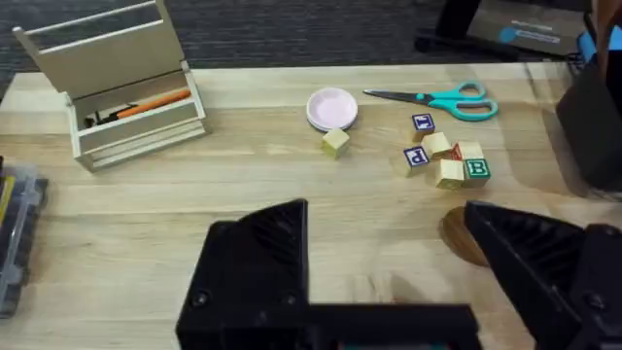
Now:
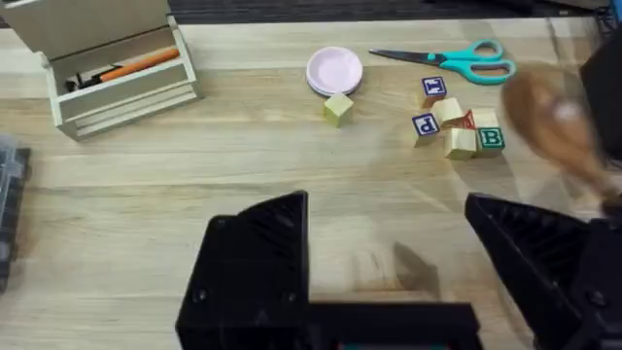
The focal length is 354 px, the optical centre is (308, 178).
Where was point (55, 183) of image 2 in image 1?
[69, 211]
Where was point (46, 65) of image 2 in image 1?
[68, 104]
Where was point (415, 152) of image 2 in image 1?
[407, 182]
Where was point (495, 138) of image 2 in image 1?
[481, 168]
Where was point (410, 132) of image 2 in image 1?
[402, 164]
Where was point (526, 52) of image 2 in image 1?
[506, 93]
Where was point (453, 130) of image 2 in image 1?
[442, 161]
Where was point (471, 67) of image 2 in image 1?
[457, 105]
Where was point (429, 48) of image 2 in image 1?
[418, 89]
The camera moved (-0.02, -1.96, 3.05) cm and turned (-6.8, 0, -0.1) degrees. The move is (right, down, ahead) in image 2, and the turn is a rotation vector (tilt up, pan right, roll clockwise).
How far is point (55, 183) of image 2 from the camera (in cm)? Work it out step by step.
Match in image 1: (69, 211)
Lens distortion: small
Corrected for the turn = (69, 211) rotated by (6.8, 0, 0.1) degrees = (70, 168)
Shift in x = 70 - 55 = 15 px
Pixels from centre = 70 - 308 = -238 px
Depth = (focal length * move right - pixels from centre * move ahead) / shift = (354 * (-0.02) - (-238) * 3.05) / 15 = (-7.08 - (-725.9)) / 15 = 718.82 / 15 = 47.9 cm
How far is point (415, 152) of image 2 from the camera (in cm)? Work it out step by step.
Match in image 1: (407, 182)
Lens distortion: small
Corrected for the turn = (407, 182) rotated by (6.8, 0, 0.1) degrees = (408, 140)
Shift in y = 140 - 152 = -12 px
Pixels from centre = 140 - 178 = -38 px
Depth = (focal length * move down - pixels from centre * move ahead) / shift = (354 * (-1.96) - (-38) * 3.05) / (-12) = (-693.84 - (-115.9)) / (-12) = -577.94 / (-12) = 48.2 cm
